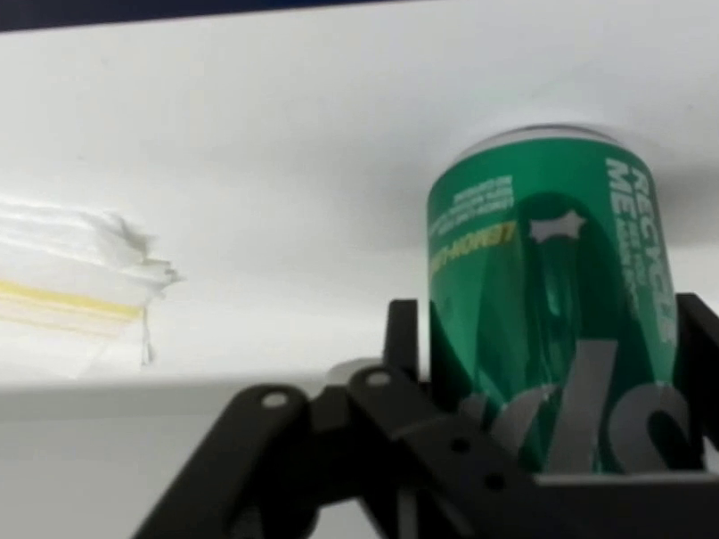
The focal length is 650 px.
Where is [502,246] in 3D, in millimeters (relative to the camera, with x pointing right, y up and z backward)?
(30, 5, -135)

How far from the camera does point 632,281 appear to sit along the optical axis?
129mm

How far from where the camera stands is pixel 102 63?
0.13m

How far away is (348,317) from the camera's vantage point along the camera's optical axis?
0.26 metres

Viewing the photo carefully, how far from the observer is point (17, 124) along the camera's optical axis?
15.2 cm

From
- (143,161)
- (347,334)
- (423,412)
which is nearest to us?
(423,412)

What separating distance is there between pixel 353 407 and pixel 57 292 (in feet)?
0.51

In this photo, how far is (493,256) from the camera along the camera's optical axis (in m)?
0.14

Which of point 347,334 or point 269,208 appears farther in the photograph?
point 347,334

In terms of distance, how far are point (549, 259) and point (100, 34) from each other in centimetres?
9.6

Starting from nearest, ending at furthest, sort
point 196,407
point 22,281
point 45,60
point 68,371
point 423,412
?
point 423,412 → point 45,60 → point 22,281 → point 68,371 → point 196,407

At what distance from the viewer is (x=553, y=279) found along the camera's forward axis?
12.8 cm

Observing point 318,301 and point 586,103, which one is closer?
point 586,103

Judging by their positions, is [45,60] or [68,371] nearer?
[45,60]

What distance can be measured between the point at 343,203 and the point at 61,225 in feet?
0.26

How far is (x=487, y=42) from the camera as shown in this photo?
121 millimetres

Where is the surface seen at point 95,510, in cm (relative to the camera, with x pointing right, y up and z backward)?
(-15.9, -14.7, -41.7)

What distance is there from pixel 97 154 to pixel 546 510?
13.2 centimetres

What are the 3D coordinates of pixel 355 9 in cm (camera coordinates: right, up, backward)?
(-0.1, 4.6, -11.6)

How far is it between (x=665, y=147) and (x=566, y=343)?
60mm

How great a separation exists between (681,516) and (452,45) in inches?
3.50

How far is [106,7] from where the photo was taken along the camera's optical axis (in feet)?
0.40

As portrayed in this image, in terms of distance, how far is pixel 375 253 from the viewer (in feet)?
0.68
